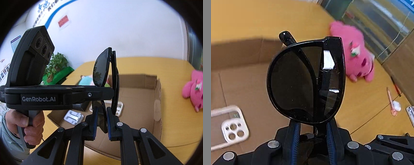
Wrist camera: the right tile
How far from the camera would you say point <377, 123> is? Tell me briefly. Answer: Approximately 459 mm.
What's the z-distance of point <299, 76> from the camera? Answer in a sentence. Answer: Point <299, 76> sits about 100 mm away.
what is distance of the folded sunglasses at <306, 81> to the camera
Answer in a sentence. Answer: I'd say 101 mm.
Quick sanity check: point <362, 6> more than 500 mm out from the camera? True or false? Answer: true
depth from camera for point <216, 119>
Answer in a sentence. Answer: Its depth is about 250 mm.
From this vantage point, how far off is point <385, 2>? Answer in a sentence. Answer: That's 661 mm.
Give me the depth of point <248, 62>. Tell me briefly. Answer: 363 mm.
